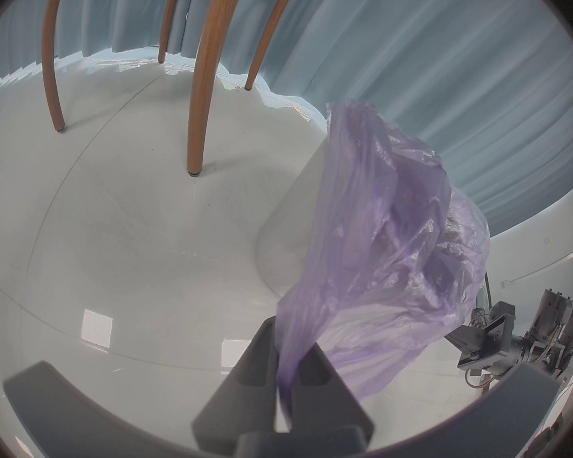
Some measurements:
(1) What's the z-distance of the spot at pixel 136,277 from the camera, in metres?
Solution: 0.196 metres.
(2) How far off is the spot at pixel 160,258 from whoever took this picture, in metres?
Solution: 0.222 metres.
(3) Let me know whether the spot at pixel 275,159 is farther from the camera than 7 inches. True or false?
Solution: True.
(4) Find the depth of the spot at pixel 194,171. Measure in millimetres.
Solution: 280 millimetres.
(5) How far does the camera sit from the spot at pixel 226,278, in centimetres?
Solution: 26.0 centimetres.
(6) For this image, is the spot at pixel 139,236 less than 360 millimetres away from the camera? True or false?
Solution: True.
